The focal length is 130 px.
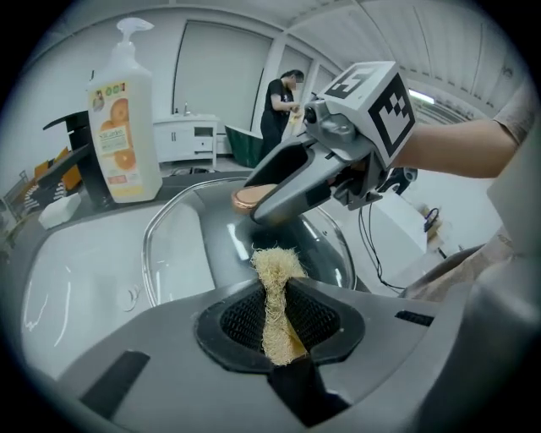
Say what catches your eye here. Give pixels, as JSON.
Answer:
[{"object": "lid", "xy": [185, 254]}, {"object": "pale loofah scrubber", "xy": [275, 292]}]

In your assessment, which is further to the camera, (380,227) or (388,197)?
(388,197)

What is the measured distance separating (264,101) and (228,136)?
1.089 metres

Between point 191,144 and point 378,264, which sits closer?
point 378,264

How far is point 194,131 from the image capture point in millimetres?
1496

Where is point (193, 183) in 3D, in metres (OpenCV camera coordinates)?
(-0.176, -0.070, 0.248)

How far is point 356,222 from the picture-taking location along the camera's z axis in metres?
1.191

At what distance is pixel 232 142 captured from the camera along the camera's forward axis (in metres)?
1.939

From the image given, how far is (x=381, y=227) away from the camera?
965 millimetres

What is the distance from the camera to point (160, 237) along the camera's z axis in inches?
5.35

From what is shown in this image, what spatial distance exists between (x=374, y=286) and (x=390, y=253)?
0.391 metres

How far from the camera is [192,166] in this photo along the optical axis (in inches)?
72.21

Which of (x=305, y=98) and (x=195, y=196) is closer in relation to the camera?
(x=195, y=196)

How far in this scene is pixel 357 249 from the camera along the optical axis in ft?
3.903

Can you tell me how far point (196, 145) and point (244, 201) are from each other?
7.217 feet

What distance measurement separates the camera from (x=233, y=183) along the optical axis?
0.827ft

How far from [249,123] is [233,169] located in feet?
3.916

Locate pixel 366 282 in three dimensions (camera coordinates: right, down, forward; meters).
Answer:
(0.906, 0.656, 1.032)
